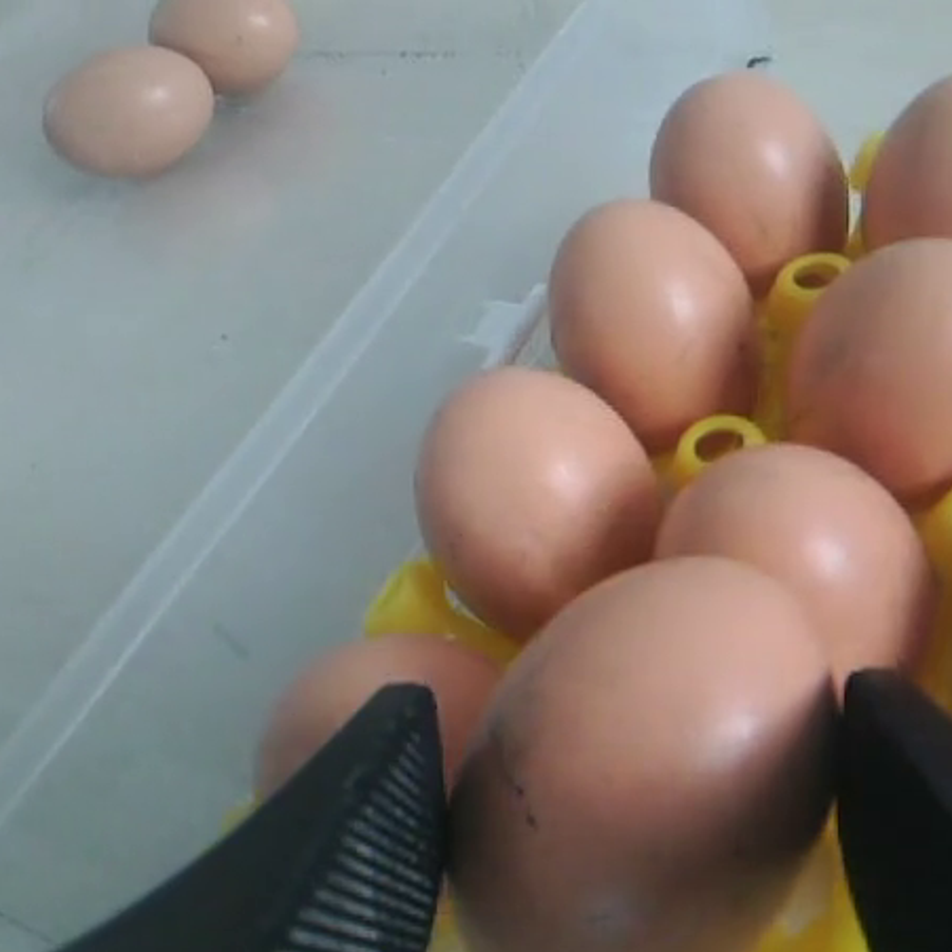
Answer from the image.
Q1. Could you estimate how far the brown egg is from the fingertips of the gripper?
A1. around 0.019 m

